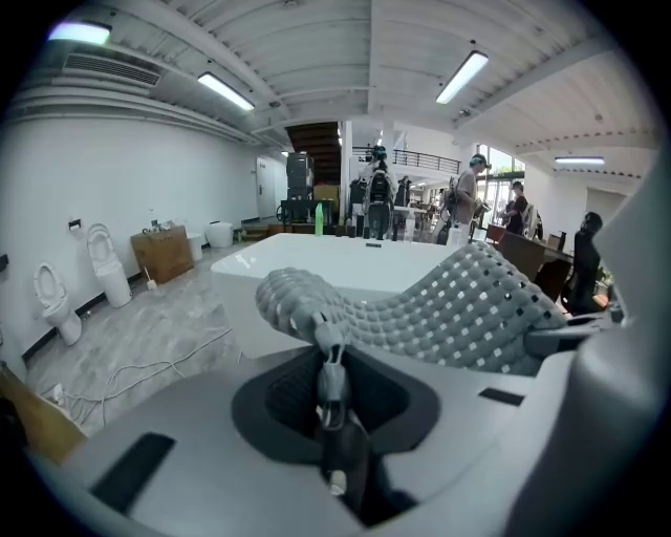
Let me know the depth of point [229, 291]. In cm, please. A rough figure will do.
59 centimetres
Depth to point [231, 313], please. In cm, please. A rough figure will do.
66 centimetres
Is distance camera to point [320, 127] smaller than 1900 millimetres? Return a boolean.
False
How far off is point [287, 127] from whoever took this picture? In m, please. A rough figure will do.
2.90 metres
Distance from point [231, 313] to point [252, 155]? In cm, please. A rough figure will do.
493 centimetres
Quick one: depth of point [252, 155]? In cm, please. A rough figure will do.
364 centimetres
